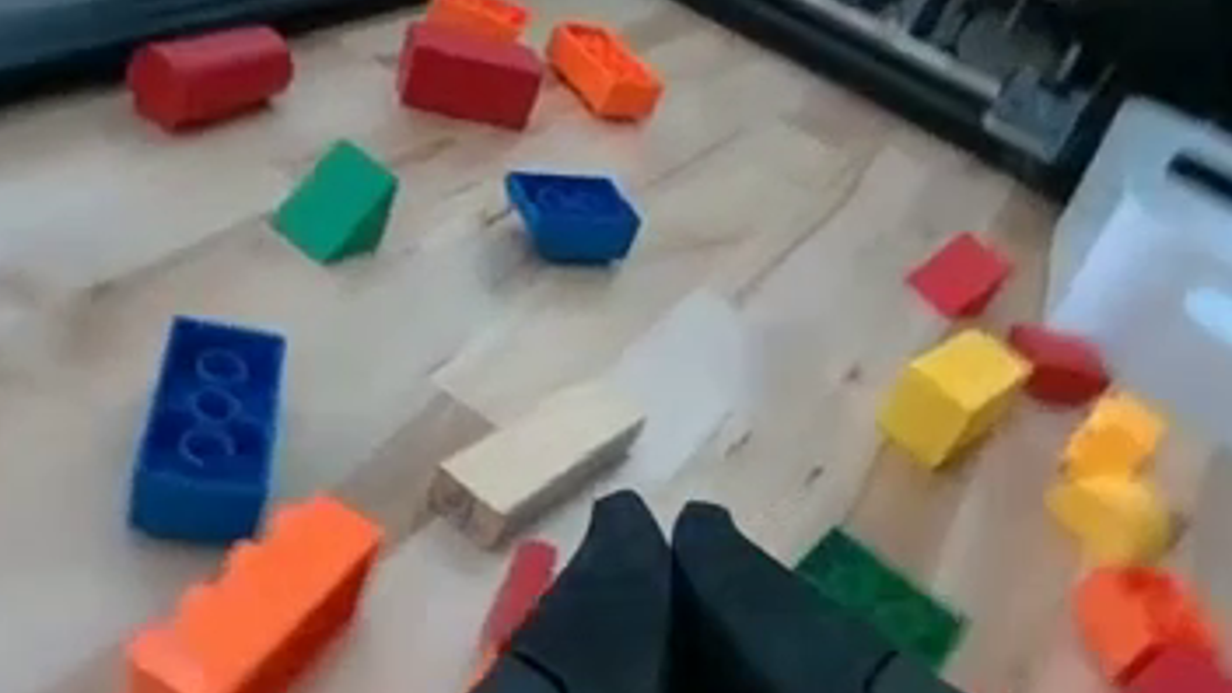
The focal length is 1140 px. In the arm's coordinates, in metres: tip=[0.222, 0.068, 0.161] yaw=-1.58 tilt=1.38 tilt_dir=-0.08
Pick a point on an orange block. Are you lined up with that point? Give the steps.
Orange block: pixel (253, 635)
Going straight down, the gripper lands: below the picture
Error right in the picture: about -0.038 m
Error up in the picture: about 0.086 m
Picture right, in the arm's axes = (cos(yaw), sin(yaw)) = (cos(-1.58), sin(-1.58)) = (-0.009, -1.000)
Picture up, in the arm's axes = (-sin(yaw), cos(yaw)) = (1.000, -0.009)
Move = error right * picture right + error up * picture up = -0.038 * (-0.009, -1.000) + 0.086 * (1.000, -0.009) = (0.086, 0.037) m
Target = tip + move = (0.222, 0.068) + (0.086, 0.037) = (0.308, 0.105) m
Length of the move = sqrt(0.086^2 + 0.037^2) = 0.094 m
Lined up (within 0.02 m)? 0.094 >= 0.02, so no
